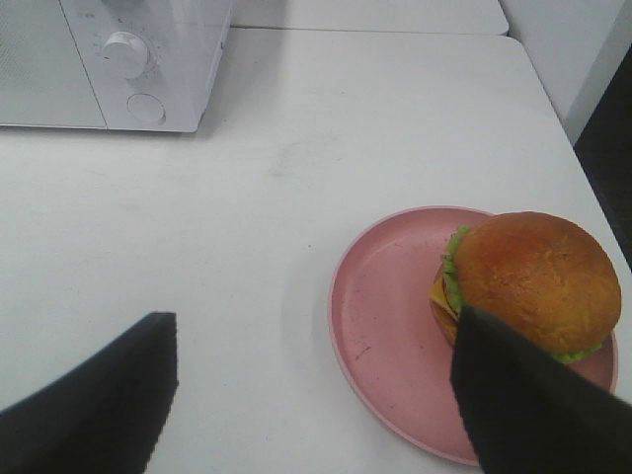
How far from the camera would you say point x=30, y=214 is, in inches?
about 18.3 in
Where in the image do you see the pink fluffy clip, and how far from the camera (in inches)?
not visible
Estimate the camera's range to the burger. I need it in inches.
about 12.1 in
